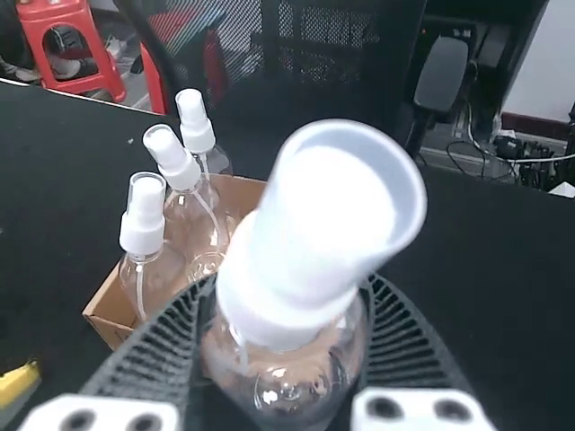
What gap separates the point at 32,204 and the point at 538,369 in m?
0.442

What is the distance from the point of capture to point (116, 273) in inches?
11.28

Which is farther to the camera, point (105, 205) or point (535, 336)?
point (105, 205)

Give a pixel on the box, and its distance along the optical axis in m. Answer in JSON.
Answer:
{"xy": [111, 310], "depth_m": 0.274}

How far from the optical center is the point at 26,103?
50.3 centimetres

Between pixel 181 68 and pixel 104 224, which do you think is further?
pixel 181 68

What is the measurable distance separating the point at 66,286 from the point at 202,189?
6.15 inches

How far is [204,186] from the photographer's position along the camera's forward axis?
0.894 feet

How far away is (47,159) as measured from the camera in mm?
435

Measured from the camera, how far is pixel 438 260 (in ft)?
1.075

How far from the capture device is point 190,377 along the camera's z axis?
0.295 feet

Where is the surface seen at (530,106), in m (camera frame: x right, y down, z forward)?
(0.851, -0.360, 1.404)

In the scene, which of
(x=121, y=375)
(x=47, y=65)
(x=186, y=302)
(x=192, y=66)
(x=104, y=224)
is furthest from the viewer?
(x=47, y=65)

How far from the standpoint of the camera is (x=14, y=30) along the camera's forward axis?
4.487 ft

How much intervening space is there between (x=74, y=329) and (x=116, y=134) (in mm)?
230

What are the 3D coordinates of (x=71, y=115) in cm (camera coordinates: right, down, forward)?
(-24.9, -11.3, 48.3)

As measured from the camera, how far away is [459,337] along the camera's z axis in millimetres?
287

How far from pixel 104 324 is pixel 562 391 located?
0.976 feet
